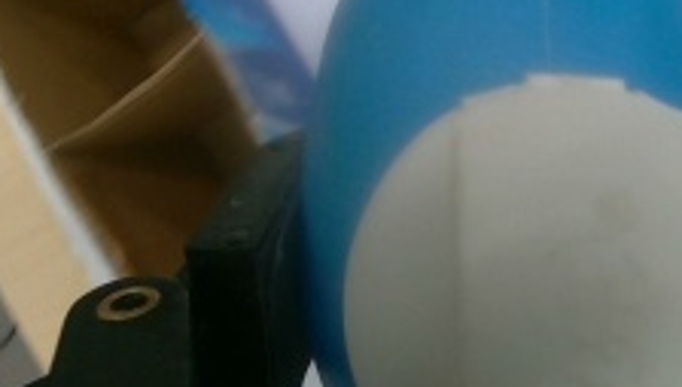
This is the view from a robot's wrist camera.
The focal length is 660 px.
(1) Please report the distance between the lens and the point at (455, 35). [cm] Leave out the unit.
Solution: 6.3
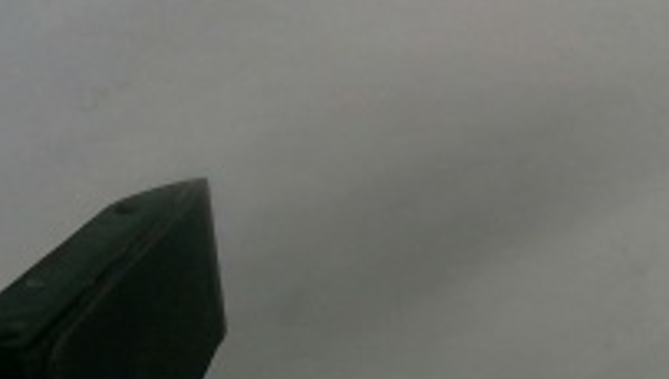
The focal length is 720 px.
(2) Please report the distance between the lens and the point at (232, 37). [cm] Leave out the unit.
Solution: 13.7
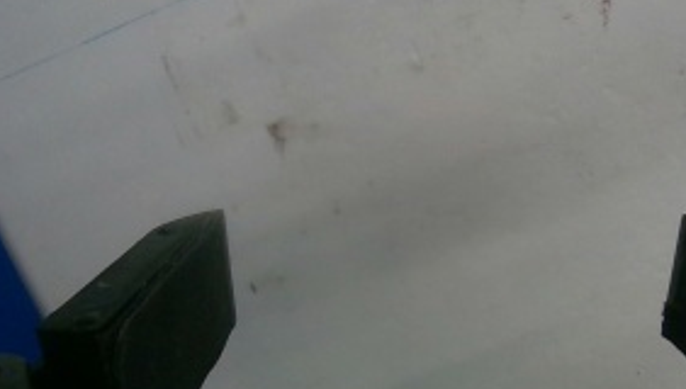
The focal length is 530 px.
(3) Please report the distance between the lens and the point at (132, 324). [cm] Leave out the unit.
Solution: 6.7
